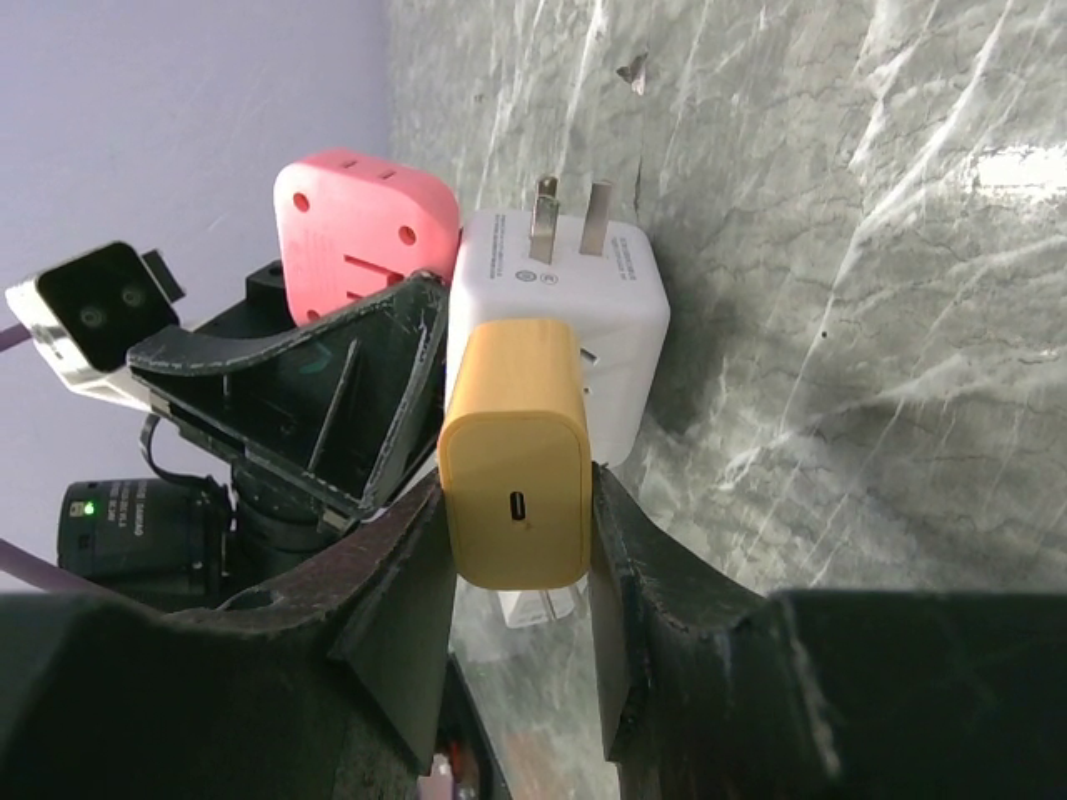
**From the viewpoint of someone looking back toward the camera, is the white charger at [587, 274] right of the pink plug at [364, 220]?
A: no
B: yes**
A

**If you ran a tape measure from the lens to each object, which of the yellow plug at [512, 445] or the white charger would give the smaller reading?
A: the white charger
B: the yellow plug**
B

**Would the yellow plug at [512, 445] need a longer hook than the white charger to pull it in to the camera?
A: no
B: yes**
A

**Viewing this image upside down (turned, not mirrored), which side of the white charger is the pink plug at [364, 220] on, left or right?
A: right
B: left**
A

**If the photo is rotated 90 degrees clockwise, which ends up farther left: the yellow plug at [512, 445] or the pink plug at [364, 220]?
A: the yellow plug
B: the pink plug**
A

